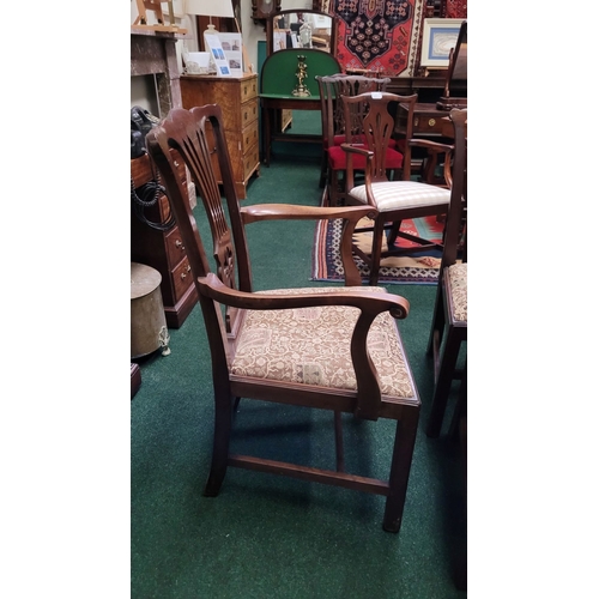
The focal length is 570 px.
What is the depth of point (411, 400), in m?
1.319
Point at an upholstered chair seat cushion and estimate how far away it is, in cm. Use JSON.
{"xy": [319, 345], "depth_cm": 143.4}
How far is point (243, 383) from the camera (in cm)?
138.8
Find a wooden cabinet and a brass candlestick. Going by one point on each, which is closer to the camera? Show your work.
Wooden cabinet: at (162, 248), depth ≈ 214.6 cm
Brass candlestick: at (301, 78), depth ≈ 467.1 cm
Comparison: 214.6 < 467.1
Closer: wooden cabinet
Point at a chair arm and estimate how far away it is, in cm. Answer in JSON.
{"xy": [314, 300], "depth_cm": 122.4}
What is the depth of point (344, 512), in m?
1.541
